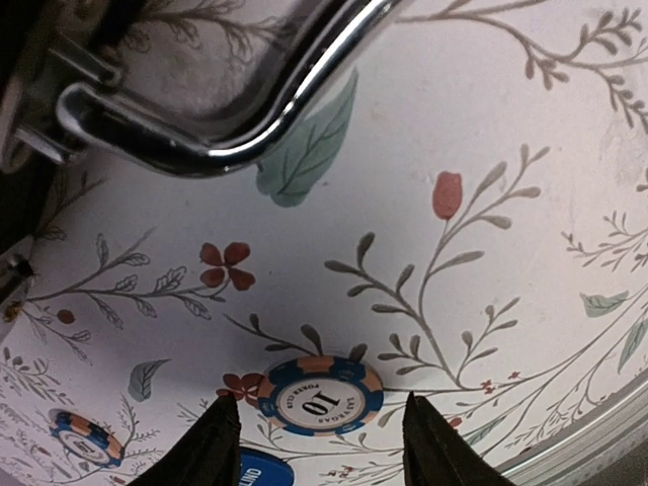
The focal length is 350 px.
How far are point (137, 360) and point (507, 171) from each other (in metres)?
0.119

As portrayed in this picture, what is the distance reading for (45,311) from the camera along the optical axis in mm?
88

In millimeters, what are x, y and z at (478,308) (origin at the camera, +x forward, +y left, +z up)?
(88, -44, -19)

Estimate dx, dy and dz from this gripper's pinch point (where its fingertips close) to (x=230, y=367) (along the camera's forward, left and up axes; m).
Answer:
(0.002, 0.027, 0.013)

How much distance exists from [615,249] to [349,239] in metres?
0.086

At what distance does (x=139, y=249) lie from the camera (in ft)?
0.256

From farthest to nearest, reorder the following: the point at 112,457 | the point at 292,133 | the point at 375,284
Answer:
the point at 112,457 → the point at 375,284 → the point at 292,133

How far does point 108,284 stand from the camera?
0.271ft

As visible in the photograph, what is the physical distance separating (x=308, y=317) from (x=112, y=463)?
0.137 meters

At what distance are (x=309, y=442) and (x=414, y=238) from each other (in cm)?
9.1

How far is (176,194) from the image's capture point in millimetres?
72

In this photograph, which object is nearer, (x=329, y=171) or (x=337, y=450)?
(x=329, y=171)

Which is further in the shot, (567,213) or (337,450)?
(337,450)

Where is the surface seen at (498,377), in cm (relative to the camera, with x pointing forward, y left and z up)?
(10.3, -6.2, -4.8)

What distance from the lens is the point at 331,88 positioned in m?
0.063

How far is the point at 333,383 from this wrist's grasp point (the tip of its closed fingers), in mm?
10

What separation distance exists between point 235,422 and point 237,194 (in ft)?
0.223

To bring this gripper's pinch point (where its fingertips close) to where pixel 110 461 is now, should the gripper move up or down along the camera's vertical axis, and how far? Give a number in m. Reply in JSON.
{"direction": "down", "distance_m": 0.056}

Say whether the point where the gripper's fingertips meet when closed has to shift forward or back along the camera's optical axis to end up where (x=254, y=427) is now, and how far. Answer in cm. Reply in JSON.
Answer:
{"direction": "forward", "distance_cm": 1.7}

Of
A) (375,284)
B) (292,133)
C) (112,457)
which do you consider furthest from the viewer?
(112,457)

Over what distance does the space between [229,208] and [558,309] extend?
0.332ft

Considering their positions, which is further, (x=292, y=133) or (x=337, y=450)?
(x=337, y=450)

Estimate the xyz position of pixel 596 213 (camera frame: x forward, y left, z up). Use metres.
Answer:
(0.076, -0.078, 0.007)

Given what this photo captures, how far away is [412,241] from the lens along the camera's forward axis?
0.079 m

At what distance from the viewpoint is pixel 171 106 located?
63 millimetres

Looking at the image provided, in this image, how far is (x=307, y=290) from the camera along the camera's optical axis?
84 millimetres

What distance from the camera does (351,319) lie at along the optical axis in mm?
88
